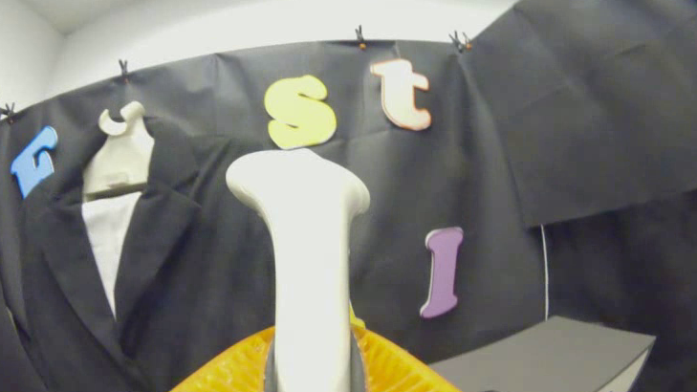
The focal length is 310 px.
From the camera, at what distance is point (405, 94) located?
918 mm

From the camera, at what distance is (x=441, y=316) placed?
0.839m

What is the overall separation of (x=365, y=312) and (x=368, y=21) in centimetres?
127.6

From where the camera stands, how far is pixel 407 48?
0.994 metres

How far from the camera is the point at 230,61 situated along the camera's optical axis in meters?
0.886

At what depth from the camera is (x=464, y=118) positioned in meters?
0.950

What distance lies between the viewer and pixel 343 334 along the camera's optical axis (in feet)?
0.371

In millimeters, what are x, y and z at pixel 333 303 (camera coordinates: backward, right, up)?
(-120, -6, -51)

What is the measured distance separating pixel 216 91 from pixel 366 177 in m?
0.559

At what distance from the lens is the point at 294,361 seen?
0.325 feet

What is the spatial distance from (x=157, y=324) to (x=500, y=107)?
3.532ft

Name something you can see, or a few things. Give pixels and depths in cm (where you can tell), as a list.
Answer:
- cream hanger (120, 142)
- grey box (548, 372)
- black suit jacket (124, 287): 24.3 cm
- thin white cord (546, 268)
- orange ribbed basket (395, 372): 9.6 cm
- white garment steamer (309, 305): 11.7 cm

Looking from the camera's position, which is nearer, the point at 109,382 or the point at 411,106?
the point at 109,382

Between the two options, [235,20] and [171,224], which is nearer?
[171,224]

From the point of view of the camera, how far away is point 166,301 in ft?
0.859

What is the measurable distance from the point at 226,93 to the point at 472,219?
0.883 m

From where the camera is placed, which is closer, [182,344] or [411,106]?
[182,344]

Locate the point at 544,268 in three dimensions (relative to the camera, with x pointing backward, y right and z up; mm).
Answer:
(-875, 684, -273)
